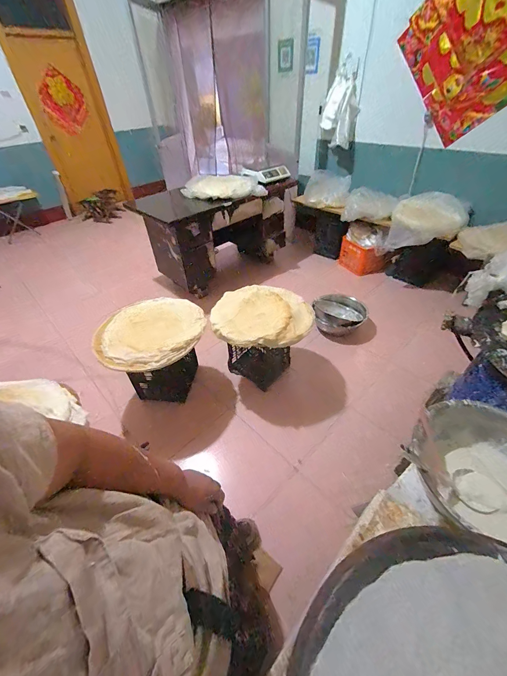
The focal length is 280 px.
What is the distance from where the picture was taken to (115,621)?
0.604ft

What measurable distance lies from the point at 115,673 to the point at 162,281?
269.9 centimetres

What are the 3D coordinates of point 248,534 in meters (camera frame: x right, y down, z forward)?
(-0.021, 0.765, 1.086)

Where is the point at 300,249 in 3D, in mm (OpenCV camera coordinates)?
(471, -889, 2799)

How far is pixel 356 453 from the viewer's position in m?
1.40

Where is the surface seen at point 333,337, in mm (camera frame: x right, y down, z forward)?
(587, -4, 2051)

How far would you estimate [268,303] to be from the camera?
1555mm

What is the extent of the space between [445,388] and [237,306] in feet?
3.79

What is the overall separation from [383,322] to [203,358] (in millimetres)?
1557

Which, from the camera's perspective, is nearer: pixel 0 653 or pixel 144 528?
pixel 0 653

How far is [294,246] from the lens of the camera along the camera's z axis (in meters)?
2.80

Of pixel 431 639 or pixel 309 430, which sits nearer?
pixel 431 639

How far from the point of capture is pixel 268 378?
1.78 m

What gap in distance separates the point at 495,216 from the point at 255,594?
101.49 inches

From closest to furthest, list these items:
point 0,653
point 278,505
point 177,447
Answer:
1. point 0,653
2. point 278,505
3. point 177,447

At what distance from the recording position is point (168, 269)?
2507mm

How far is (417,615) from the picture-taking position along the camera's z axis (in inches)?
16.07

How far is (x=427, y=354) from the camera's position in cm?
185.3

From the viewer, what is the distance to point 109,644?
178mm

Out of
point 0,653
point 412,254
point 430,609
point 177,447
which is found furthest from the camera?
point 412,254

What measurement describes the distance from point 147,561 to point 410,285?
2625 mm

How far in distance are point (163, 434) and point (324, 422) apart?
0.91 metres

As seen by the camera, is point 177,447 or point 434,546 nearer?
point 434,546
